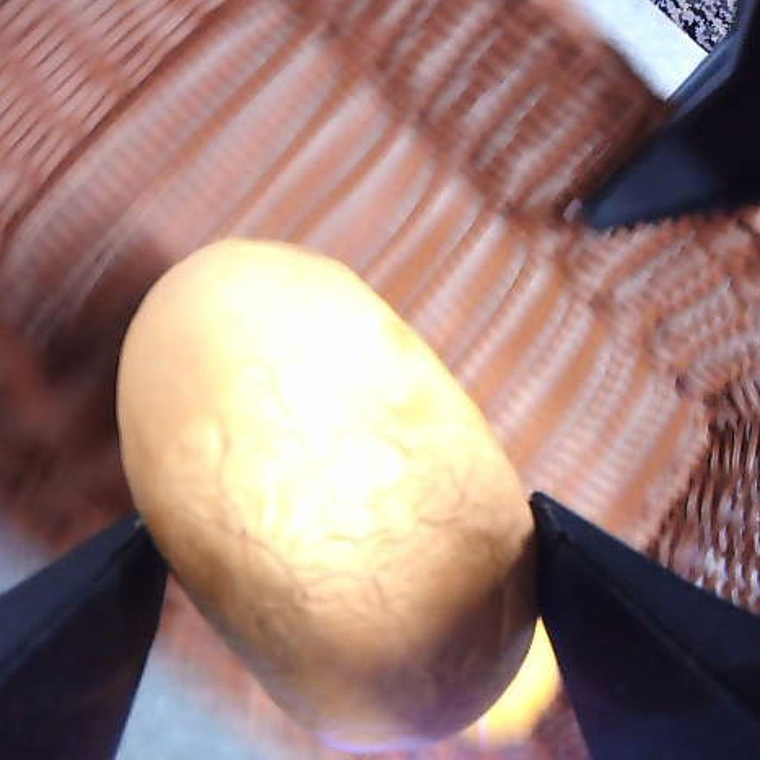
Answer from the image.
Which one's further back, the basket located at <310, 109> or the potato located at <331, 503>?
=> basket
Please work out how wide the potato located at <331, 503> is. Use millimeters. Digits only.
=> 49
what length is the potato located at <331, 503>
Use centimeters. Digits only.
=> 8.1
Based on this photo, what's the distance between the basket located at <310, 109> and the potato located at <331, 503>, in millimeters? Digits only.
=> 188
